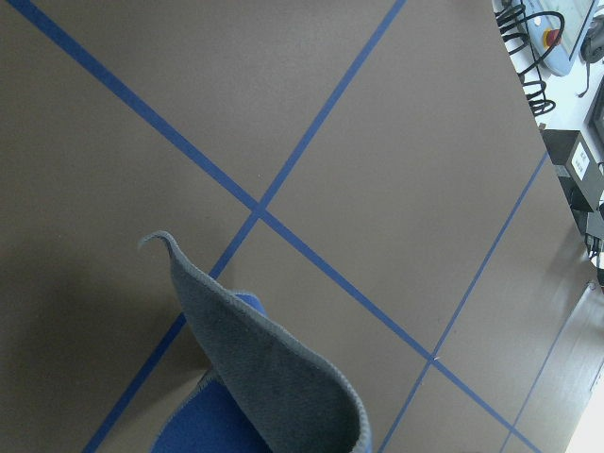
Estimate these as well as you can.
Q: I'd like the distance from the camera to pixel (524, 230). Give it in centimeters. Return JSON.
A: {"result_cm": 74.3}
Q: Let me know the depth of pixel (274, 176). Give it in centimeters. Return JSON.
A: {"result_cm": 41.8}
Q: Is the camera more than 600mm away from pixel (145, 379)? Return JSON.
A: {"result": false}
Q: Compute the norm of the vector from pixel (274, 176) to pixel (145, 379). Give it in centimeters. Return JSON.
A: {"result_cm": 21.5}
